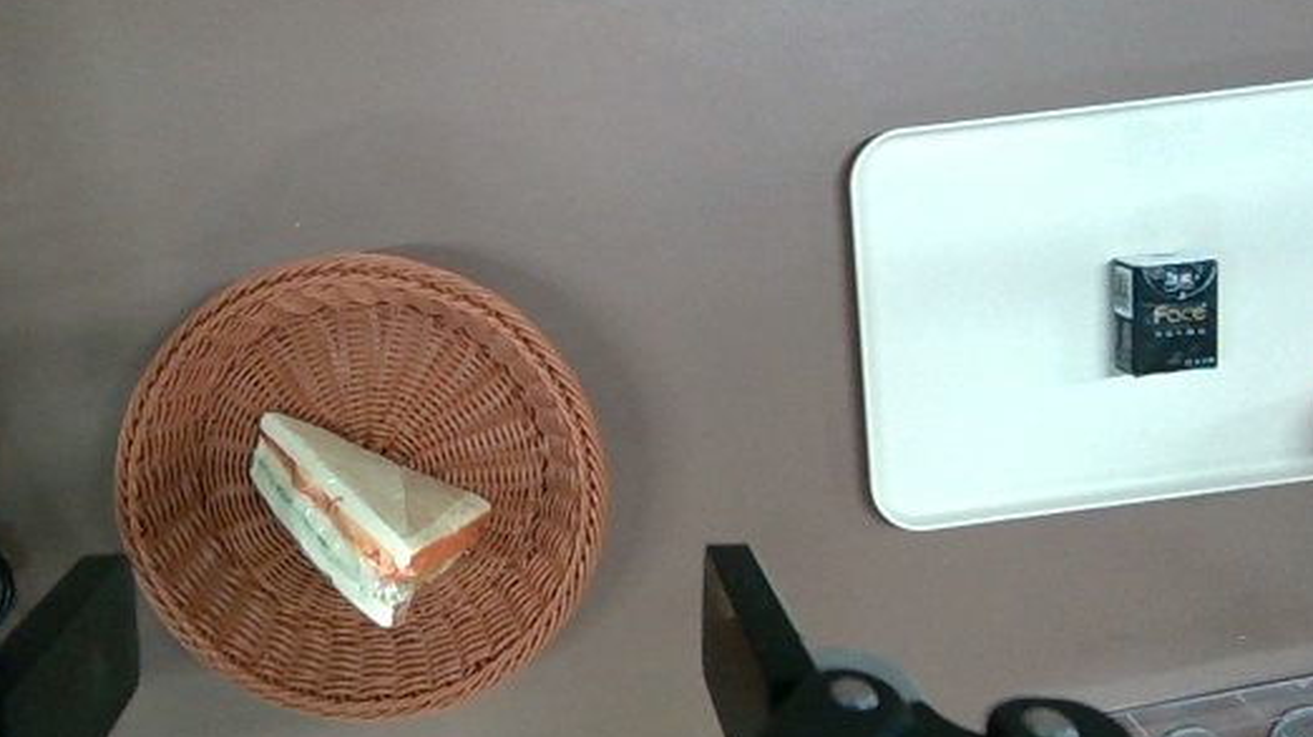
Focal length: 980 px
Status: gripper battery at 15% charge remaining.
Please tell me the depth of the sandwich @ (368, 516) as seen from the camera. (in inches)
20.8 inches.
what is distance between the sandwich @ (368, 516) and the small black box @ (1163, 315)
(in inches)
I'd say 19.5 inches.
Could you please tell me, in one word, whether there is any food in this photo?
Yes
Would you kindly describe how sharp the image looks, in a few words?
Slightly soft and grainy
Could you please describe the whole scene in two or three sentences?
A round woven basket holding a triangular sandwich sits on a greyish-brown surface. To its right is a pale tray with a small dark box on it. Black gripper parts are visible along the bottom of the view.
Is the width of the round reddish-brown basket @ (212, 378) above 20 inches? (yes/no)
No
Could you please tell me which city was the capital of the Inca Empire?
The capital of the Inca Empire was Cusco.
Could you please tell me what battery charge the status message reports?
15%
